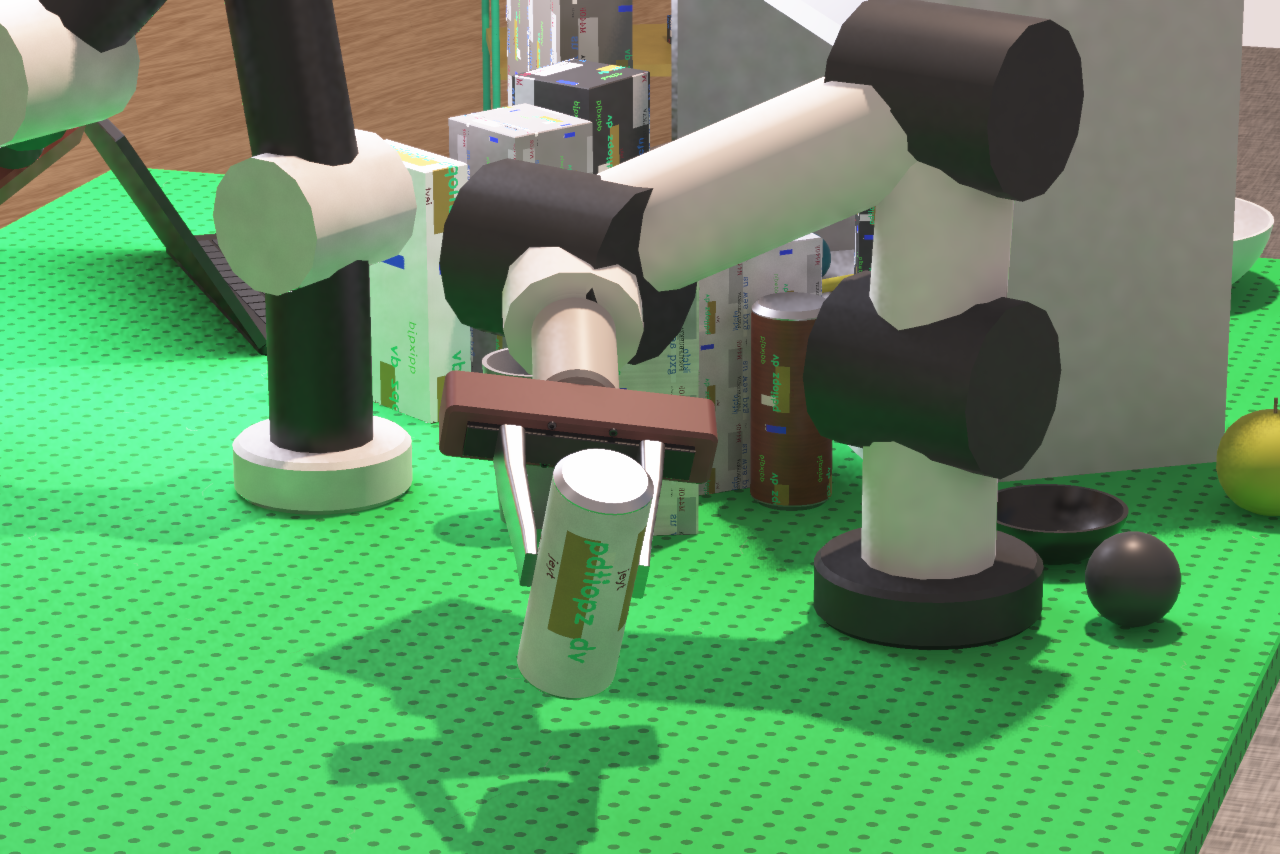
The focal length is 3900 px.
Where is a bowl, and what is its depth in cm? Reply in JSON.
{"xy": [1060, 519], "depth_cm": 246.4}
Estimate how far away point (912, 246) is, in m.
2.241
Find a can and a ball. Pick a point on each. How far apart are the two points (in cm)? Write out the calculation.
Can: pixel (781, 409), depth ≈ 249.1 cm
Ball: pixel (1133, 579), depth ≈ 228.1 cm
Offset in the image plane ≈ 22.2 cm
Depth offset = 249.1 − 228.1 = 21.0 cm
Distance = √(offset in the image plane² + depth offset²) = √(22.2² + 21.0²) = 30.6 cm
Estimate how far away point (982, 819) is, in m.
2.045
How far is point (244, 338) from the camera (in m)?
2.891
